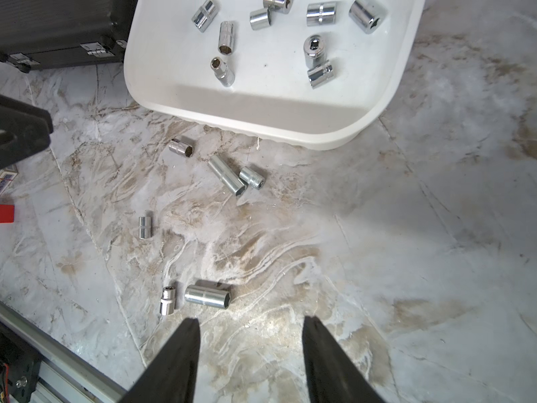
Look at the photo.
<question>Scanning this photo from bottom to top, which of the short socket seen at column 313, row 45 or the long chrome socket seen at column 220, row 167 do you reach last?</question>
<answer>The short socket</answer>
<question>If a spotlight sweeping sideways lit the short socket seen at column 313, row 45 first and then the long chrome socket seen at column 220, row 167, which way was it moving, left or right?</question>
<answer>Left</answer>
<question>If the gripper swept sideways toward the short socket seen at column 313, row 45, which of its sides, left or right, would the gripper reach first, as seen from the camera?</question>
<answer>Left</answer>
